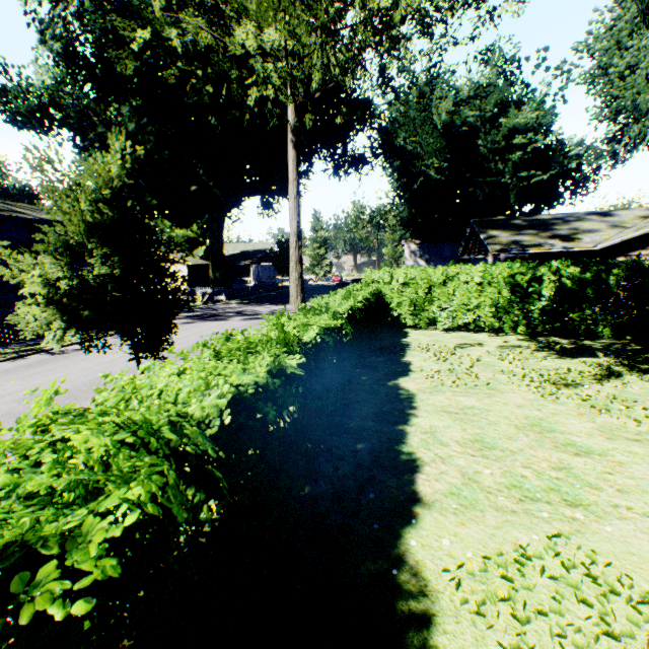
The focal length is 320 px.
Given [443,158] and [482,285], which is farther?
[443,158]

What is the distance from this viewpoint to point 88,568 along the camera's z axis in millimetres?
1202

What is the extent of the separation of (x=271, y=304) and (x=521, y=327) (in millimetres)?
21106

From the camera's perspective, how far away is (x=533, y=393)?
24.9 feet

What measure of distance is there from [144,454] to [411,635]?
8.99ft

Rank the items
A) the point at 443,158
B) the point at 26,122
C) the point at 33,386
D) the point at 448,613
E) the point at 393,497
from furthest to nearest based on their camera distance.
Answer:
the point at 443,158 > the point at 26,122 > the point at 33,386 > the point at 393,497 > the point at 448,613

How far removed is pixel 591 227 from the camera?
1727 centimetres

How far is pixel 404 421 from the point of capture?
6.50m

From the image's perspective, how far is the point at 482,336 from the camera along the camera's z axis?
1375 centimetres

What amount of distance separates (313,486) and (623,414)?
6350 mm

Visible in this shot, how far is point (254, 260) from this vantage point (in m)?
54.2

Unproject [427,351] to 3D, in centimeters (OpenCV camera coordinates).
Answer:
(367, 96, 1159)

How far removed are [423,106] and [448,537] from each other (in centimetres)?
4483

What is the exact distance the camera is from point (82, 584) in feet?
3.75

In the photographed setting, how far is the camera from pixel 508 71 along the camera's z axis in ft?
130

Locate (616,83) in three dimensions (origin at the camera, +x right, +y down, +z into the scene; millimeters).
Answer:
(16874, -13939, 18781)

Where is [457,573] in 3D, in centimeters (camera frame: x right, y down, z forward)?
(134, 251, 327)

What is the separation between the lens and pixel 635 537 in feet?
11.8

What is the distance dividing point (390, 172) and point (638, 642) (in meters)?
55.7

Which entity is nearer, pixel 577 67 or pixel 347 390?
pixel 347 390

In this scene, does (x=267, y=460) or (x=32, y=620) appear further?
(x=267, y=460)

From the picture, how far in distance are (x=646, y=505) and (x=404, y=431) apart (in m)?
3.26

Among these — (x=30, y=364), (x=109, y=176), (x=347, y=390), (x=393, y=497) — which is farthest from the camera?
(x=30, y=364)
